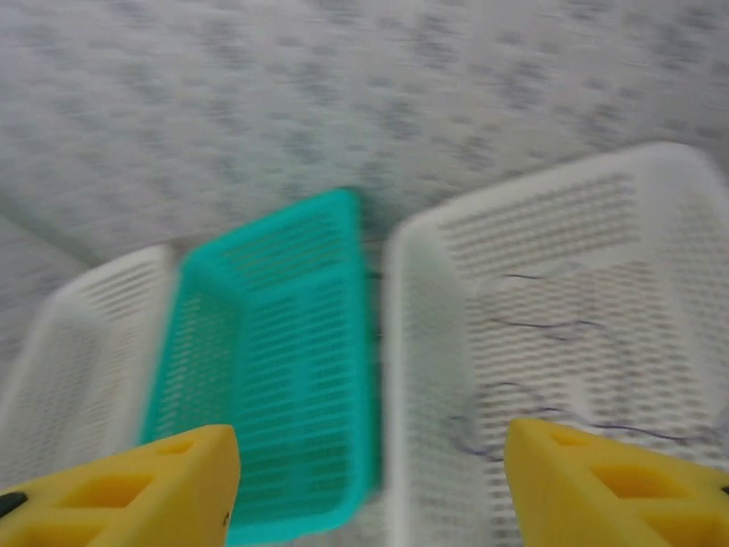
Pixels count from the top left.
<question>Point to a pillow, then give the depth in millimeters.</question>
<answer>I don't see a pillow.</answer>
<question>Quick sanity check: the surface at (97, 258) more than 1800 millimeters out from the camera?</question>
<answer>no</answer>
